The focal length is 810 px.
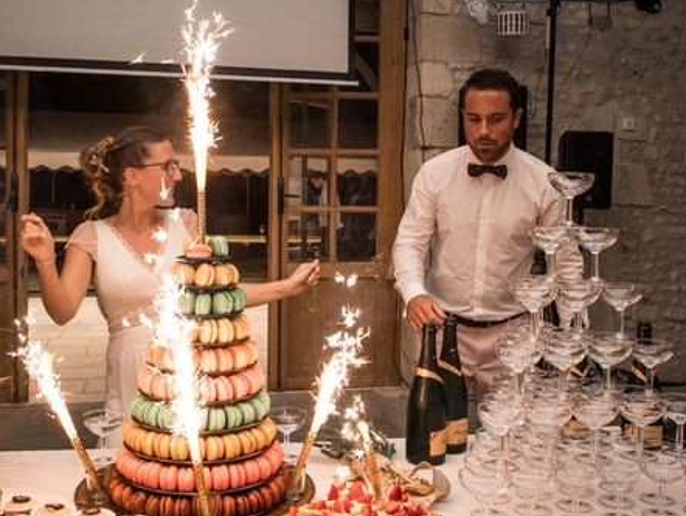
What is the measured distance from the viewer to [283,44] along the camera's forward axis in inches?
197

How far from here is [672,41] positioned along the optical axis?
19.0ft

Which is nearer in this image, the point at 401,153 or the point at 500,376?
the point at 500,376

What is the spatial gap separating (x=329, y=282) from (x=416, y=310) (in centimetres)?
314

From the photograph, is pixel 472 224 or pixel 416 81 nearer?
pixel 472 224

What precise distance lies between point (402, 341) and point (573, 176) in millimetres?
3502

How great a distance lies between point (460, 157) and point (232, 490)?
2.04 m

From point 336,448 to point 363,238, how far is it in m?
3.61

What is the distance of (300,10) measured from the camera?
5.02 metres

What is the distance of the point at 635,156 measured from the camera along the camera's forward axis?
5755 millimetres

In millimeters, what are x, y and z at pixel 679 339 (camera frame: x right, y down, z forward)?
(2418, 587, 5994)

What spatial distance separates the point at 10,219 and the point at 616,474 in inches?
168

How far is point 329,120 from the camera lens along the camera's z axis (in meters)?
5.48

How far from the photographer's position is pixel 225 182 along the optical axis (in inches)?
590

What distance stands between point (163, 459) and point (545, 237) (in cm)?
111

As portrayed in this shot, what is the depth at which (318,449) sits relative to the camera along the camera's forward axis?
6.98 ft

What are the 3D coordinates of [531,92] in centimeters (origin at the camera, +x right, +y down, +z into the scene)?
(125, -110, 544)

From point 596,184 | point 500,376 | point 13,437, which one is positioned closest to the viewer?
point 500,376

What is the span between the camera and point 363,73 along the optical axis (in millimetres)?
5570

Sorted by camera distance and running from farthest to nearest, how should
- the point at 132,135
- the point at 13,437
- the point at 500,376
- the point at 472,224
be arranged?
the point at 13,437
the point at 472,224
the point at 132,135
the point at 500,376

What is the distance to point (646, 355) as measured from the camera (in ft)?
6.33

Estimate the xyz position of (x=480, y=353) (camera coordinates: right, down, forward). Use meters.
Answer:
(0.53, 0.37, 3.16)
